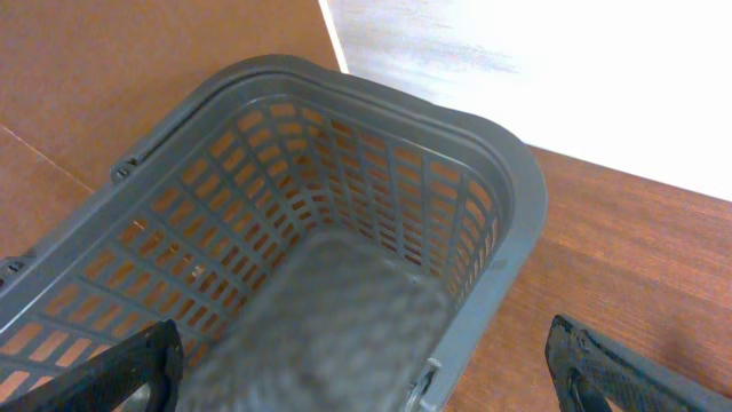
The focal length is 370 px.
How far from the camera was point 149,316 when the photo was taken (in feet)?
1.205

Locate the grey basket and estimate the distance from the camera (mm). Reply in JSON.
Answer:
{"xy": [520, 196], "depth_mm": 220}

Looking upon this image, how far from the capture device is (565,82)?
1.560 feet

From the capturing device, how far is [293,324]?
18.09 inches

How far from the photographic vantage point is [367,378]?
413 millimetres

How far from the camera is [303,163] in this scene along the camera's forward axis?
1.349 ft

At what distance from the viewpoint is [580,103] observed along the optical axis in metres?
0.487

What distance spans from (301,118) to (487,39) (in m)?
0.296

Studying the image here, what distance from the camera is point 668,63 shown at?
39.5cm

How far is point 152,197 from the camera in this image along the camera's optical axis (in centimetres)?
30.5

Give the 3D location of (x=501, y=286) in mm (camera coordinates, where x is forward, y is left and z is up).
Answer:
(192, -69, -41)

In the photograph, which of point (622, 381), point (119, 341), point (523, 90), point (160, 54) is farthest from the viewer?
point (523, 90)

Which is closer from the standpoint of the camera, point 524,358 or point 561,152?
point 524,358

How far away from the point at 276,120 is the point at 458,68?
1.055 feet

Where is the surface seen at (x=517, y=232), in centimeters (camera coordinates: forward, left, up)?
(20.8, -8.4, -1.5)

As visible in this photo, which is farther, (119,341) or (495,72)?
(495,72)

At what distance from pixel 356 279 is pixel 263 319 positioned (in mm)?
127

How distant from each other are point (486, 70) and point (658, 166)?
266 mm
